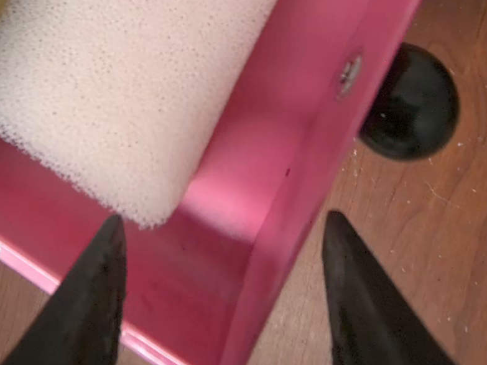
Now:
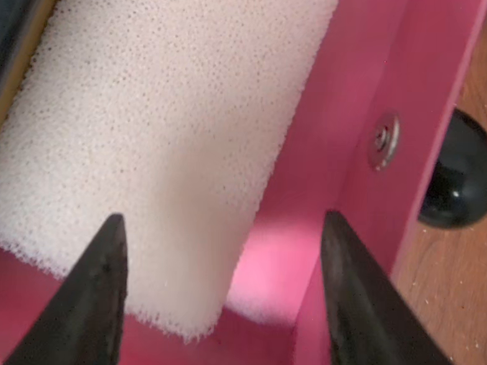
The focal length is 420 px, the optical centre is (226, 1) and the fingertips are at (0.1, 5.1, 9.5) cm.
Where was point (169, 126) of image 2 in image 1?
[141, 36]
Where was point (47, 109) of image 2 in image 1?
[35, 11]
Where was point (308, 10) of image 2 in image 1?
out of view
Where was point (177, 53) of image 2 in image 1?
out of view
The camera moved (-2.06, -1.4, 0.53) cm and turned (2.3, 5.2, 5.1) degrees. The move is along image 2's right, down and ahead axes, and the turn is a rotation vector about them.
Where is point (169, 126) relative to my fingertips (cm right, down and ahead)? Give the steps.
Match in image 1: (141, 36)
Lens distortion: small
Without the rotation = (141, 36) rotated by (-2.3, -5.2, -5.1) degrees = (104, 63)
Parallax in x = 104 - 169 = -65 px
Pixels from centre = 104 - 226 = -122 px
Depth = (focal length * move right - pixels from centre * move ahead) / parallax = (420 * (-2.06) - (-122) * 0.53) / (-65) = (-865.2 - (-64.66)) / (-65) = -800.54 / (-65) = 12.3 cm
Right of the camera: about -1.7 cm
Down from the camera: about 3.4 cm
Offset = (right, down, depth) - fingertips = (-1.7, 3.4, 12.3) - (0.1, 5.1, 9.5) = (-1.8, -1.7, 2.8) cm
If I closed now, would that point be between the fingertips? no
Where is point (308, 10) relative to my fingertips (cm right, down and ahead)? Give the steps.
Match in image 1: out of view, so can't triangulate
Depth by eye: about 13.5 cm
Right of the camera = (x - centre x) * depth / focal length = (308 - 226) * 13.5 / 420 = 2.6 cm
Down from the camera = (y - centre y) * depth / focal length = (10 - 1) * 13.5 / 420 = 0.3 cm
Offset = (right, down, depth) - fingertips = (2.6, 0.3, 13.5) - (0.1, 5.1, 9.5) = (2.5, -4.8, 4.0) cm
If I closed now, would that point be between the fingertips? no
